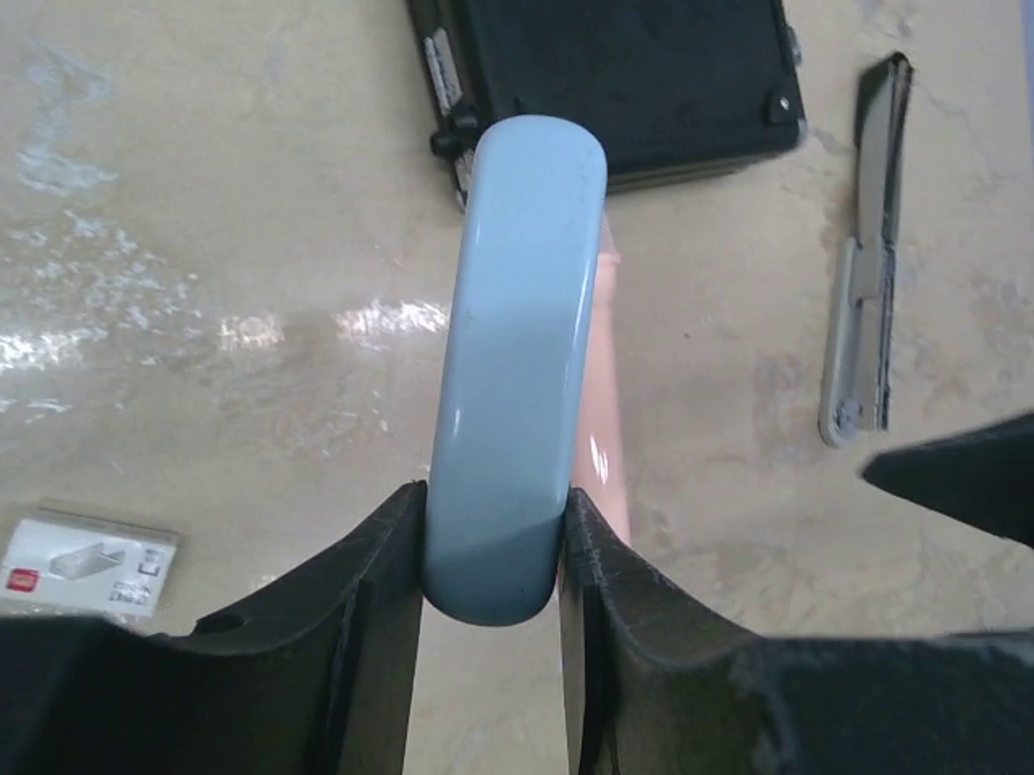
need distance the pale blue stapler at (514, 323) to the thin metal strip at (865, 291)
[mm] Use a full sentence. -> The real-world distance between the pale blue stapler at (514, 323) and the thin metal strip at (865, 291) is approximately 407 mm.
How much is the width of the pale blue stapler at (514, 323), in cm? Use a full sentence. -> The real-world width of the pale blue stapler at (514, 323) is close to 2.7 cm.
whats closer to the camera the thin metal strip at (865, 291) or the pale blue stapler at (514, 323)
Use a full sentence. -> For the thin metal strip at (865, 291) versus the pale blue stapler at (514, 323), closer to the camera is the pale blue stapler.
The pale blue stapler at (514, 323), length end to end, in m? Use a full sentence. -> The maximum extent of the pale blue stapler at (514, 323) is roughly 0.103 m.
